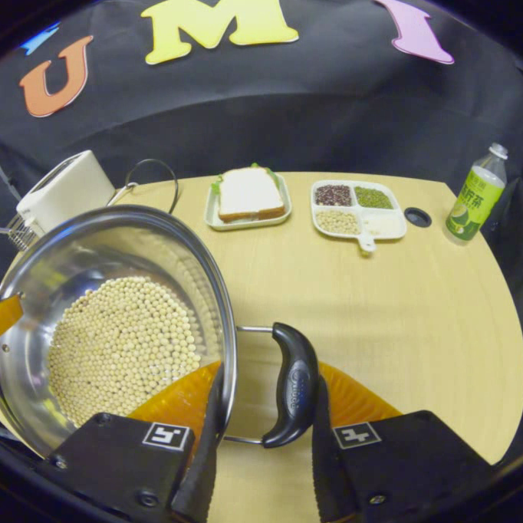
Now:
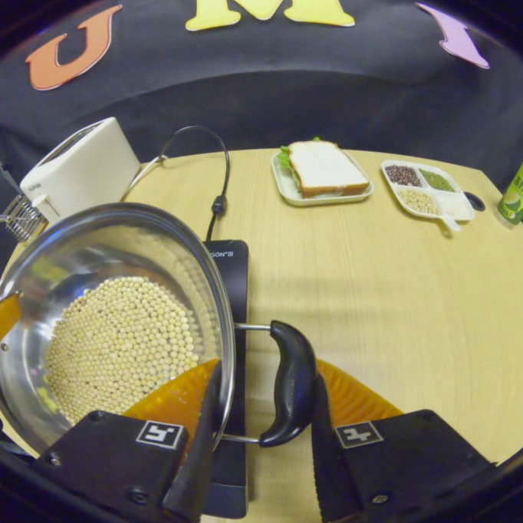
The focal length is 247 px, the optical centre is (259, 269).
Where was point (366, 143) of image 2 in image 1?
[312, 164]
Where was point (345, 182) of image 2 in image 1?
[261, 206]
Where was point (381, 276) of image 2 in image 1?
[272, 293]
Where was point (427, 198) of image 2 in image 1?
[351, 217]
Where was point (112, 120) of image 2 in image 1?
[88, 153]
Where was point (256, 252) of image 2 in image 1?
hidden
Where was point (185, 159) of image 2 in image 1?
[149, 187]
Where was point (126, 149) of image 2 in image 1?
[102, 177]
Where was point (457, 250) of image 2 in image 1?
[376, 270]
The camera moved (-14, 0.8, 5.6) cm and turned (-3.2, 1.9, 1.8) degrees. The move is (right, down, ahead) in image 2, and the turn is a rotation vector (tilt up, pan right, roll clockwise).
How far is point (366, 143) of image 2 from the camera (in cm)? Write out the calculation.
In image 1: (312, 164)
Lens distortion: too large to triangulate
Estimated depth ≈ 50.2 cm
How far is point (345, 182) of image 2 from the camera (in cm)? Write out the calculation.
In image 1: (261, 206)
Lens distortion: too large to triangulate
Estimated depth ≈ 31.3 cm
